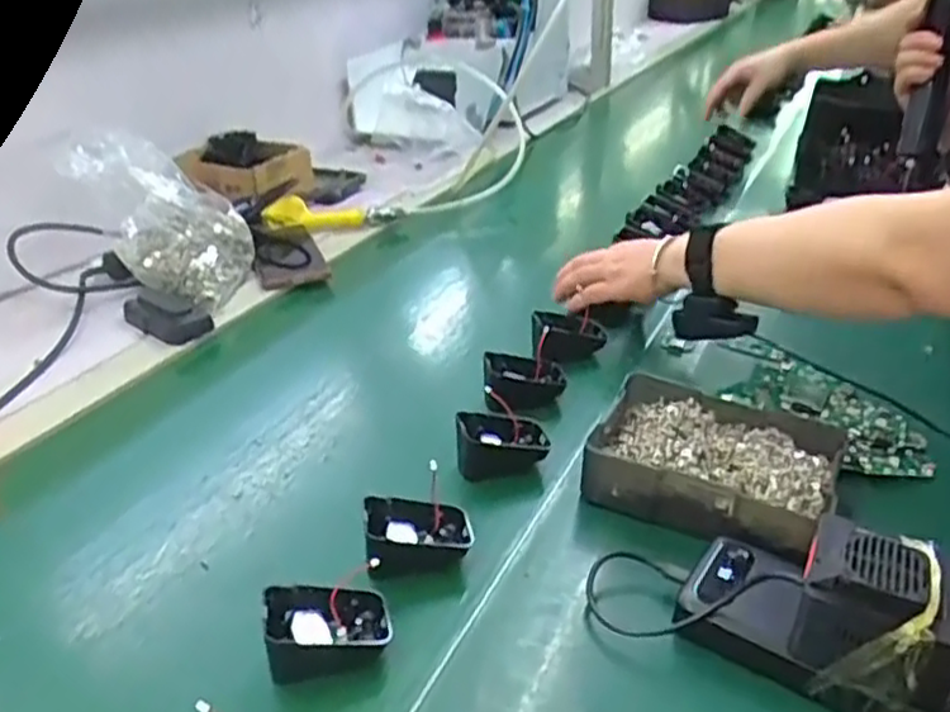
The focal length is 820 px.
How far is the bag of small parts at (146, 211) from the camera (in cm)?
91.3
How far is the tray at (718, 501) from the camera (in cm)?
56.7
